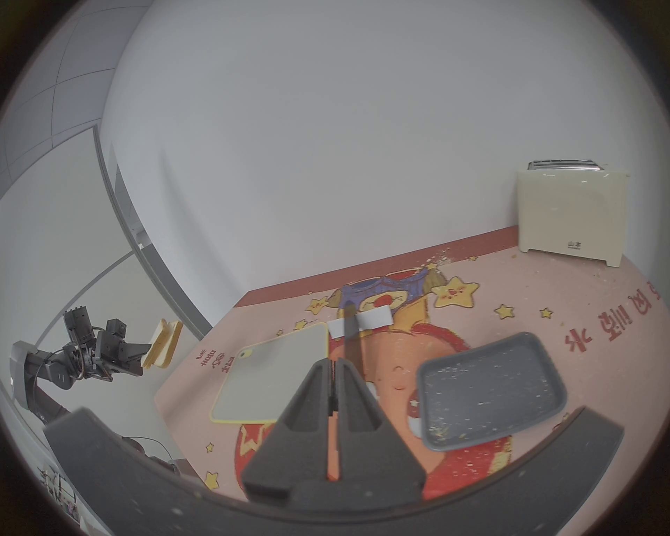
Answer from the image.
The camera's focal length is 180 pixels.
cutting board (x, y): (278, 372)
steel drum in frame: No.
